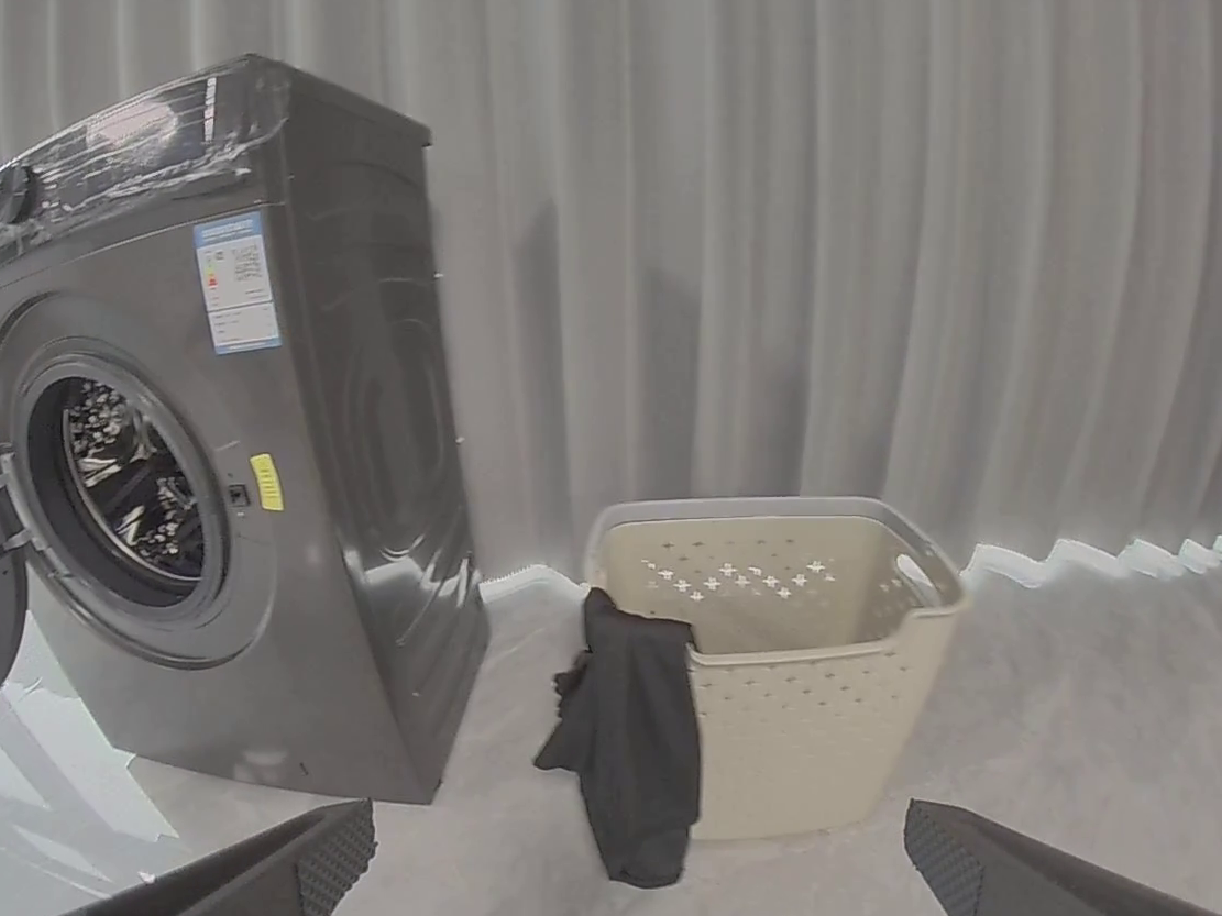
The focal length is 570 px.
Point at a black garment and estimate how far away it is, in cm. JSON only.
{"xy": [627, 717], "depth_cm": 47.7}
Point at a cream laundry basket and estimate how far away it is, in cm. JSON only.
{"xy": [817, 606], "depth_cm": 76.3}
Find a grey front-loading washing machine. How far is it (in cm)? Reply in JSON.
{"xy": [187, 307], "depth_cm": 39.2}
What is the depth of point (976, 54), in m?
0.698
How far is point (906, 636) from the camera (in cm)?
49.6
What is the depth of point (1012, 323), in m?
0.882
